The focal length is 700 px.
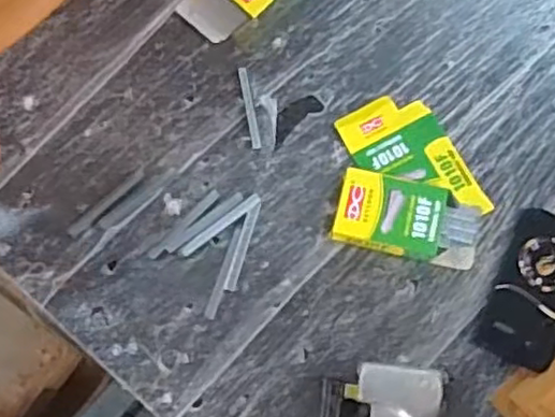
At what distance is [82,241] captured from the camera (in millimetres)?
759

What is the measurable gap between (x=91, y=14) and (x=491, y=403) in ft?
2.052

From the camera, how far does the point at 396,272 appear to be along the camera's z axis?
29.63 inches

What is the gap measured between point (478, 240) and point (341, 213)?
157 millimetres

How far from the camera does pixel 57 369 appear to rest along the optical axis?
4.165 ft

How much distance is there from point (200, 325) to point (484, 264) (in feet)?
1.021

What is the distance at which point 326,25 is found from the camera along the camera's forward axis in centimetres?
83.4

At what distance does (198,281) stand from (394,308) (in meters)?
0.211

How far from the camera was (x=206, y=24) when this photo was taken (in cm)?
82.6

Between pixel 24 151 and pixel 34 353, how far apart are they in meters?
0.589

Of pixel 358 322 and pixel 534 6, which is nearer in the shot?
pixel 358 322

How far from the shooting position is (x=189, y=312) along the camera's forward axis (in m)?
0.742

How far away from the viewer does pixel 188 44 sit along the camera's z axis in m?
0.824

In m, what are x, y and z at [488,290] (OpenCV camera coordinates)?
(0.224, 0.087, 0.745)

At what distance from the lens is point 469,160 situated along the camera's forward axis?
2.608ft

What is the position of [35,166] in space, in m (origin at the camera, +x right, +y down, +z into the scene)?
(-0.269, -0.047, 0.779)

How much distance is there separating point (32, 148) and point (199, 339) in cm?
28.4

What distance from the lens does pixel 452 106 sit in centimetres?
81.1

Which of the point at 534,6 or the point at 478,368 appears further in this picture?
the point at 534,6

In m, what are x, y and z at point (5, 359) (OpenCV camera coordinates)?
(-0.486, 0.270, 1.249)
